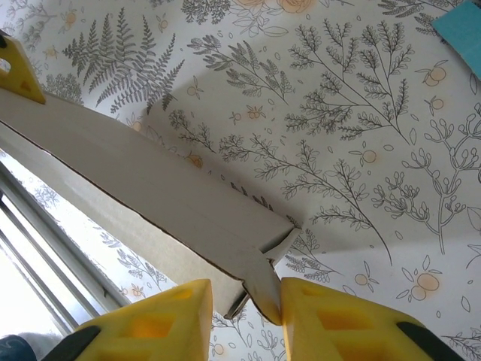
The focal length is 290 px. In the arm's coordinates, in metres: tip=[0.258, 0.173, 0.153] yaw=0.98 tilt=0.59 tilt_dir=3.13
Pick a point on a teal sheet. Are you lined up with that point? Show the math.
Teal sheet: pixel (461, 34)
Spot straight below the gripper: (246, 292)
Error right in the image ≈ 0.103 m
Error up in the image ≈ 0.129 m
Image right, in the arm's axes = (cos(yaw), sin(yaw)) = (cos(0.98), sin(0.98)) = (0.557, 0.830)
Image up, in the arm's axes = (-sin(yaw), cos(yaw)) = (-0.830, 0.557)
Move = error right × image right + error up × image up = 0.103 × (0.557, 0.830) + 0.129 × (-0.830, 0.557) = (-0.050, 0.157) m
Goal = tip + move = (0.258, 0.173) + (-0.050, 0.157) = (0.208, 0.330) m
Length of the move = √((-0.050)² + 0.157²) = 0.165 m
Lined up (within 0.02 m)? 0.165 ≥ 0.02, so no
